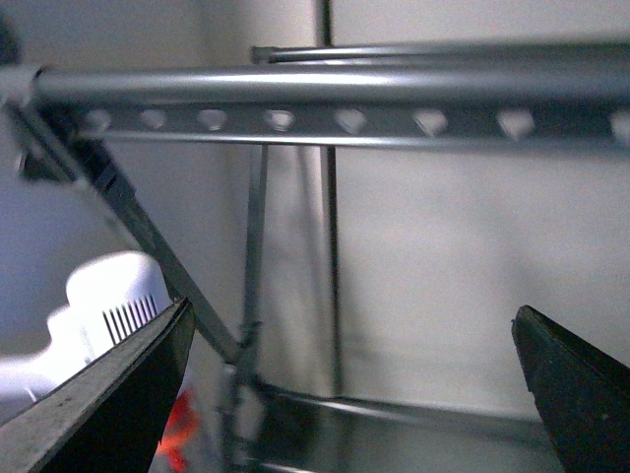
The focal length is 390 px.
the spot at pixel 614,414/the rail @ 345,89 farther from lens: The rail @ 345,89
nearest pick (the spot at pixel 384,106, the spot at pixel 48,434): The spot at pixel 48,434
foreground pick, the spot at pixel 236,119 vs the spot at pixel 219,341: The spot at pixel 236,119
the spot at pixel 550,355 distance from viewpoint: 8.7 centimeters
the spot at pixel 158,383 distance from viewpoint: 8.2 centimeters
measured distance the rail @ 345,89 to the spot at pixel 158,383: 22.3 centimeters
